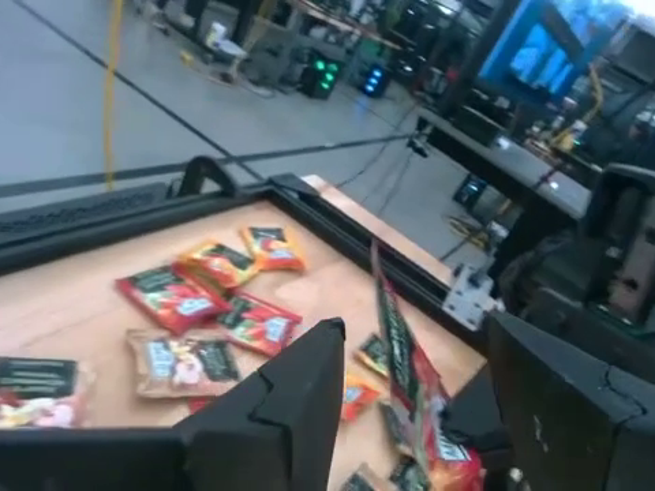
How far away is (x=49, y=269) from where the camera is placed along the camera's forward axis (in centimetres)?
36.3

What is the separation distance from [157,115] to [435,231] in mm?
2004

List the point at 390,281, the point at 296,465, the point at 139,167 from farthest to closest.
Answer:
the point at 139,167 > the point at 390,281 > the point at 296,465

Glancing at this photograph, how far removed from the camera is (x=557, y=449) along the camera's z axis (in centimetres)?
6.9

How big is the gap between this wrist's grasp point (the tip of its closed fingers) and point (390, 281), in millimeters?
466

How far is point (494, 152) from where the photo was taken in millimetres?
1031

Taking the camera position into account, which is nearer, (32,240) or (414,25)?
(32,240)

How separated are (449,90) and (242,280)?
31.63 inches

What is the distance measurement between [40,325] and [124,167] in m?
2.027

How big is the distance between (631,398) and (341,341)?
5.5cm

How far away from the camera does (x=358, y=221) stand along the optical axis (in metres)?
0.675

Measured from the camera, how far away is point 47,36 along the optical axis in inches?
116.93

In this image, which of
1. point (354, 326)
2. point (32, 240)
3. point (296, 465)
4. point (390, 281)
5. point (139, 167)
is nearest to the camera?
point (296, 465)

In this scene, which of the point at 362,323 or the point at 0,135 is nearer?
the point at 362,323

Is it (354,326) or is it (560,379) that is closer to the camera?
(560,379)

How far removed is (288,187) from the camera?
634 millimetres

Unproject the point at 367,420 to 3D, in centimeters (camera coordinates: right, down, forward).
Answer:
(3.5, 14.9, 37.1)

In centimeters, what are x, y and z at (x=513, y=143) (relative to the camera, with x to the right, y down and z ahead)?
(53.2, -29.1, 121.6)

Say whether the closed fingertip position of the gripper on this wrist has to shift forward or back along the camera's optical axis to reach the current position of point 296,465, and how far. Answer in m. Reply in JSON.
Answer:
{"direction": "back", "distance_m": 0.042}

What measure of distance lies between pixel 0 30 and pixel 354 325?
3220mm

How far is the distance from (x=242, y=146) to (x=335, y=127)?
1581 mm

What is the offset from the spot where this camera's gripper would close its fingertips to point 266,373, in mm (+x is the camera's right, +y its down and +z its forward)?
(-31, 1, -32)

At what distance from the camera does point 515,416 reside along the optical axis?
8.6 cm

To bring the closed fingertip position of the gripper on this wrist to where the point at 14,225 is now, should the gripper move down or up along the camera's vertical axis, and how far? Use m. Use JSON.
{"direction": "up", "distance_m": 0.035}

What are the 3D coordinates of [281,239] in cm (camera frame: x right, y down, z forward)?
(-5.3, -0.7, 53.9)

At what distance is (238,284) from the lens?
437 millimetres

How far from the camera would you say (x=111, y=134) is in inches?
92.37
